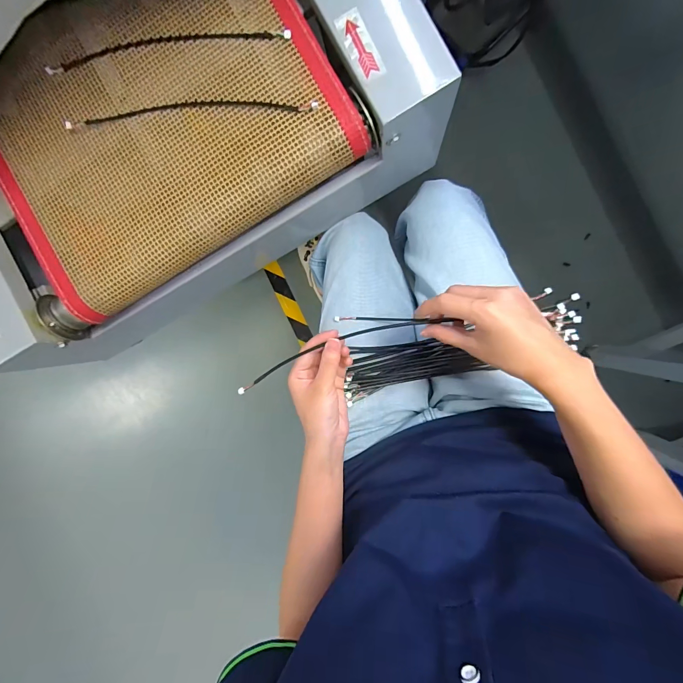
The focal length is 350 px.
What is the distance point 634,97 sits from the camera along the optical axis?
94.0cm

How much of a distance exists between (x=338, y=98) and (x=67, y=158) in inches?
12.14

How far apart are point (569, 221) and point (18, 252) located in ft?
3.598

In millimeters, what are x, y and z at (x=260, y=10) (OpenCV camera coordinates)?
(-85, -347, 367)

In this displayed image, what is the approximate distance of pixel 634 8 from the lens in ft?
2.801

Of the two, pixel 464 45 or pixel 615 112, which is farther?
pixel 615 112

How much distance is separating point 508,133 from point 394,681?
112.3 cm

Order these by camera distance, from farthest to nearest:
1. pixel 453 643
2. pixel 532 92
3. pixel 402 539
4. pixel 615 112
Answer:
pixel 615 112 > pixel 532 92 > pixel 402 539 > pixel 453 643

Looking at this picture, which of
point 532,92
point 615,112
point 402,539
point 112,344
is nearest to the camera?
point 402,539

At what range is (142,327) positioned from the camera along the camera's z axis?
1.911 feet

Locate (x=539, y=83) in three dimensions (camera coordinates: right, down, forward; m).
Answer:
(0.489, -0.636, 0.861)

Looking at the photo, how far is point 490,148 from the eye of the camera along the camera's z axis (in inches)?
37.74

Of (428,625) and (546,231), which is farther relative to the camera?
(546,231)

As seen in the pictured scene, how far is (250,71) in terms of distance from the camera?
0.370 metres

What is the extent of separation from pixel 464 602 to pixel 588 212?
3.114ft

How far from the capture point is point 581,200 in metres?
0.865

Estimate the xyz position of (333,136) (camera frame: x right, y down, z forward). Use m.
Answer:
(-0.008, -0.216, 0.368)

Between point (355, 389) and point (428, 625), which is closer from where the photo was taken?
point (428, 625)

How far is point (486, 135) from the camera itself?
37.58 inches

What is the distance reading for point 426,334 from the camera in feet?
1.098

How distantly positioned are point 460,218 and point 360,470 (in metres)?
0.343

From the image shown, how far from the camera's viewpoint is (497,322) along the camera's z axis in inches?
10.76

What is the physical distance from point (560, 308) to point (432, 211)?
202 millimetres
